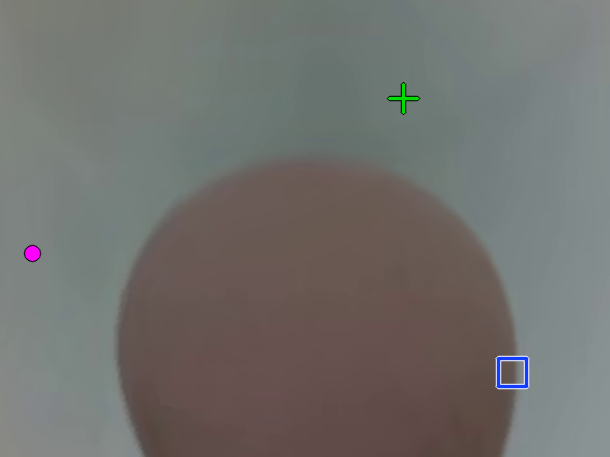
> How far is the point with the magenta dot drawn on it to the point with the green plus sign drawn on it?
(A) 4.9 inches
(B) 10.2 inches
A
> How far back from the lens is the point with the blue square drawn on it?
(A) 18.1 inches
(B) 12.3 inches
B
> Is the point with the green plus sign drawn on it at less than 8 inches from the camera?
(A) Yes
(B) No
B
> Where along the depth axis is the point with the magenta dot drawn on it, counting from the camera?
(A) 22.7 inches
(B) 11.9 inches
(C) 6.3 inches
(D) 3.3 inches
B
